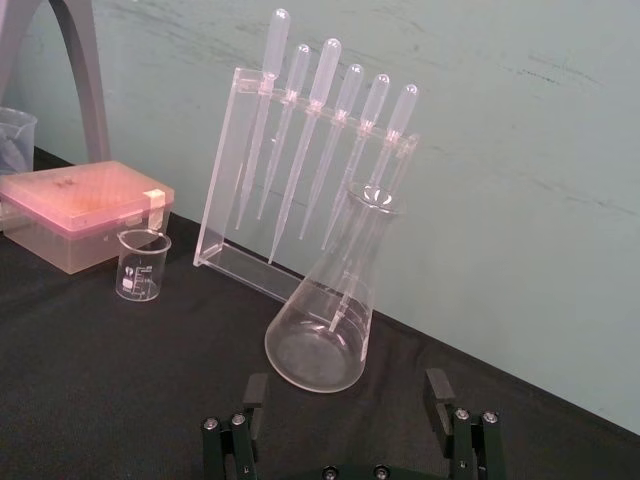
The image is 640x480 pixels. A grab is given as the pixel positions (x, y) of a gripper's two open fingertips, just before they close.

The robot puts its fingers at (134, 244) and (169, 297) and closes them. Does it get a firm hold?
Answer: Yes

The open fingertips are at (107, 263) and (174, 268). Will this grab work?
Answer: Yes

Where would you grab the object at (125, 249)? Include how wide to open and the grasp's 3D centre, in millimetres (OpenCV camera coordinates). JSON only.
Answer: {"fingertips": [[100, 266], [179, 273]], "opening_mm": 61, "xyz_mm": [-154, 20, 330]}

